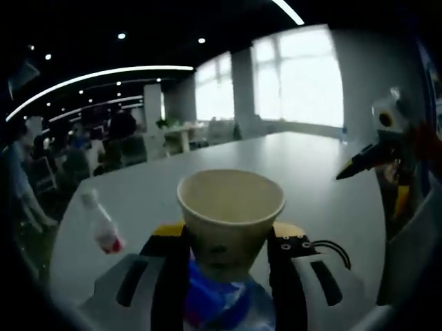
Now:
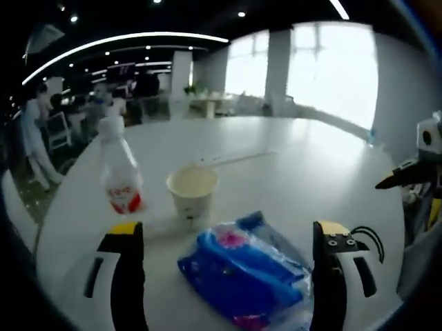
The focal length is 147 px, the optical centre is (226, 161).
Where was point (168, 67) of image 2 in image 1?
[140, 101]
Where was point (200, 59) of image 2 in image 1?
[169, 90]
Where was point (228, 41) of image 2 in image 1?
[193, 68]
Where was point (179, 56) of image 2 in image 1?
[149, 89]
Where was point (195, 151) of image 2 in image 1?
[165, 192]
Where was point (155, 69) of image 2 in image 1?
[127, 104]
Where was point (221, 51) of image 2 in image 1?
[188, 79]
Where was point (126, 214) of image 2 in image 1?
[111, 253]
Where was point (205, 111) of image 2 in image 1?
[181, 143]
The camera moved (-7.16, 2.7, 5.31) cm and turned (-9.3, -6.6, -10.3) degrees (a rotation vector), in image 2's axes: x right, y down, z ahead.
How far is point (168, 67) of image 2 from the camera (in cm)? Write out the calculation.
In image 1: (140, 101)
Lens distortion: too large to triangulate
Estimated depth ≈ 462.6 cm
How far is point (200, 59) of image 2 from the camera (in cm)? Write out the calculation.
In image 1: (169, 90)
Lens distortion: too large to triangulate
Estimated depth ≈ 512.1 cm
